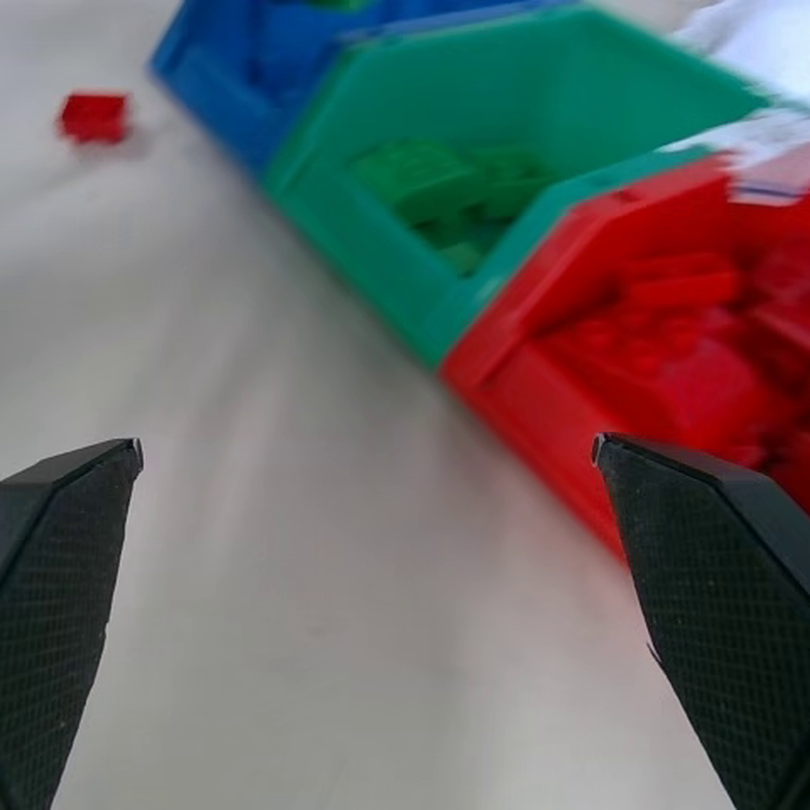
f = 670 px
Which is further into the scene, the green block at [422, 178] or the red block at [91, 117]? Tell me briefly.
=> The red block, I'd say.
